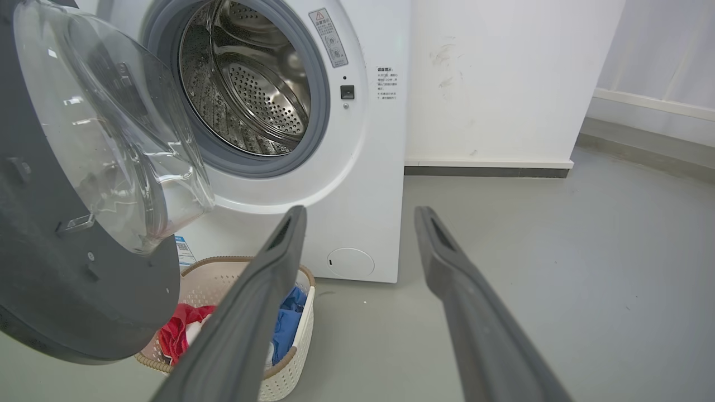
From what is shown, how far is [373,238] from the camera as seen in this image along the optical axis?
1.986 ft

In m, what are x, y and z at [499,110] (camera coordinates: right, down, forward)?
(0.524, -0.318, 0.986)

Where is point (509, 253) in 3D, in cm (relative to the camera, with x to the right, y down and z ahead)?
(44.7, 15.8, 78.7)

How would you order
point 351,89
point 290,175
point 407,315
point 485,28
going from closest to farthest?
point 351,89 < point 290,175 < point 407,315 < point 485,28

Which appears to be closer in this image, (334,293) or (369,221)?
(369,221)

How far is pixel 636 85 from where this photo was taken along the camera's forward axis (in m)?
1.210

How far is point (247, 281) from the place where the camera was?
0.255ft

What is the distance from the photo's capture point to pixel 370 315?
64.8 centimetres

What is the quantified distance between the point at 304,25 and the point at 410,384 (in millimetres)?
652

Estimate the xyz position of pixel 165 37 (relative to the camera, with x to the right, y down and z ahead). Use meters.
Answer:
(-0.320, -0.275, 0.461)

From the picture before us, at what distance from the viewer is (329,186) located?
1.806ft

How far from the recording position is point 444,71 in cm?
93.7

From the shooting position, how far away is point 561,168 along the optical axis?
1074mm

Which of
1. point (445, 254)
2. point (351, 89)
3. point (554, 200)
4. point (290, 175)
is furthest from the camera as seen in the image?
point (554, 200)

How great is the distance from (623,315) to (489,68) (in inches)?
31.10

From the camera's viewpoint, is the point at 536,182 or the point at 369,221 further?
the point at 536,182

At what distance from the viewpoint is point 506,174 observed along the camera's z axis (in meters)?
1.115

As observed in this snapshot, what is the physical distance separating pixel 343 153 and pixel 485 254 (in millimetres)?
542

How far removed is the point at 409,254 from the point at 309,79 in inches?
21.84

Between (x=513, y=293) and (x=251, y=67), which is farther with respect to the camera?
(x=251, y=67)

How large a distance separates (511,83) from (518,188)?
386mm

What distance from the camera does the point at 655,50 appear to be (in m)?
1.119

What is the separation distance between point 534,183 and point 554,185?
0.072 metres
